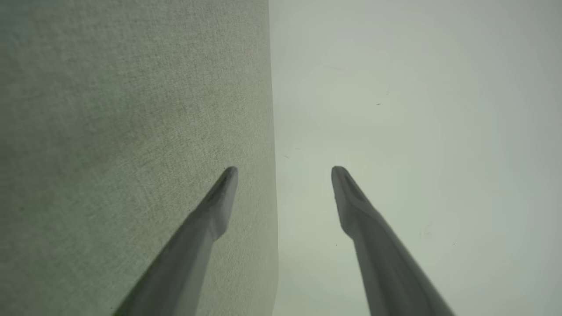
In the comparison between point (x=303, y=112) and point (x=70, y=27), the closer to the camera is point (x=70, y=27).
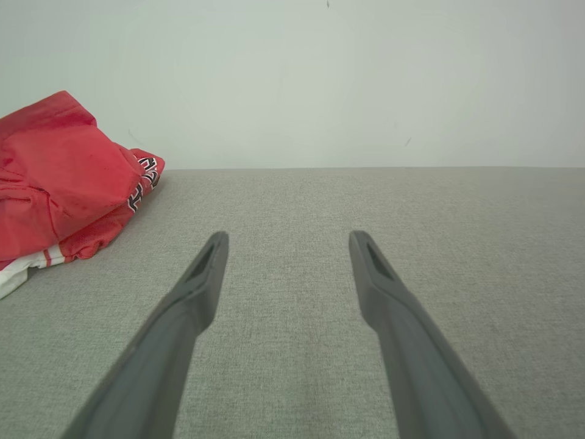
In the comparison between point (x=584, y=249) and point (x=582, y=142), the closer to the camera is point (x=584, y=249).
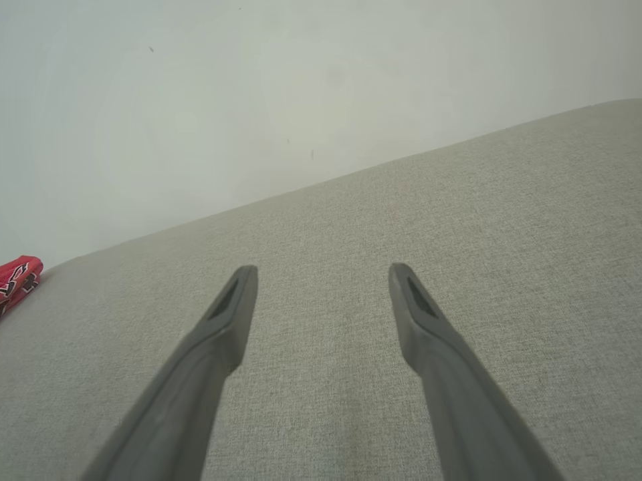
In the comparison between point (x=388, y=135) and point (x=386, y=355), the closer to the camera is point (x=386, y=355).
